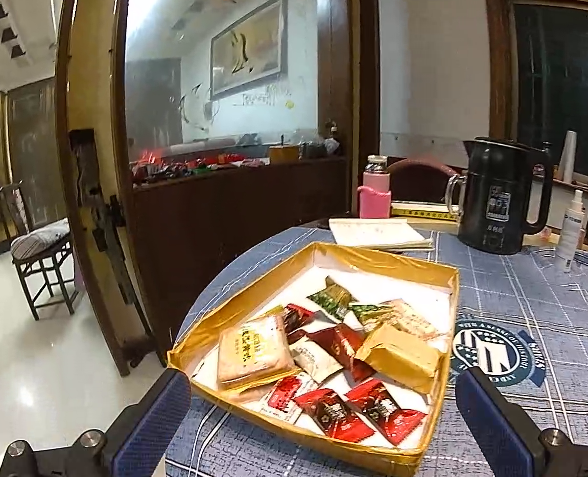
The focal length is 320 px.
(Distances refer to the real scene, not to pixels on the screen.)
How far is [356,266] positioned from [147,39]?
4.349 ft

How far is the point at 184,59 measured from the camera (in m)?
1.226

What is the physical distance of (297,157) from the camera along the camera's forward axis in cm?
163.7

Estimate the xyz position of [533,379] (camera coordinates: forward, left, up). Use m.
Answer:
(0.232, -0.248, -0.140)

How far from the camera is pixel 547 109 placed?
4.093ft

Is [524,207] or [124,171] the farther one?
[124,171]

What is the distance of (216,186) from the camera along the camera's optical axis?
4.473 ft

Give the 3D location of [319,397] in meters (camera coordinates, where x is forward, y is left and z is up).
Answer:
(0.234, -0.019, -0.129)

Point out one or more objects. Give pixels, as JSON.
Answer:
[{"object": "glossy floor", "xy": [26, 352]}]

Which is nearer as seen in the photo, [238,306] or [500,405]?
[500,405]

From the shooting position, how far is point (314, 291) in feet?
1.405

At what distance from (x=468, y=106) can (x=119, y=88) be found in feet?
5.918

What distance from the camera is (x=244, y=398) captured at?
239mm

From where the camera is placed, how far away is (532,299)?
382 millimetres

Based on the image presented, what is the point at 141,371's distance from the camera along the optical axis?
4.292 feet

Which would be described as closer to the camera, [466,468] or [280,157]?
[466,468]

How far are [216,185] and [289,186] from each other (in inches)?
15.98

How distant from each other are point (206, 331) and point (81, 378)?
58.93 inches
